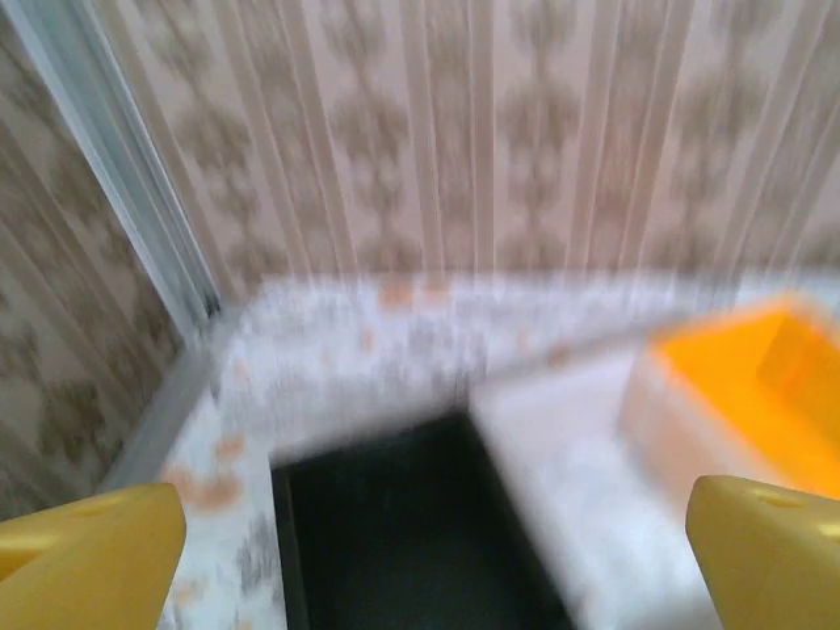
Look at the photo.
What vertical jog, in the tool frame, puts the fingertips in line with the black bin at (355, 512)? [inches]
down by 7.5
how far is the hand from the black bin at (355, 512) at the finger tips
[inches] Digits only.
10.4
